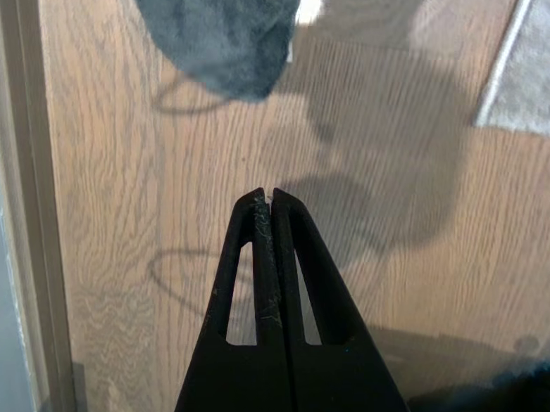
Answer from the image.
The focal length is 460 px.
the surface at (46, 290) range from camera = 50 cm
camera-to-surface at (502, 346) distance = 54 cm
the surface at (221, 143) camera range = 45 cm
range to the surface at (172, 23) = 36 cm
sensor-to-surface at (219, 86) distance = 41 cm
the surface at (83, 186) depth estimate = 48 cm
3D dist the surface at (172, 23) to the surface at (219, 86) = 7 cm
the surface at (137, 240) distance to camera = 51 cm
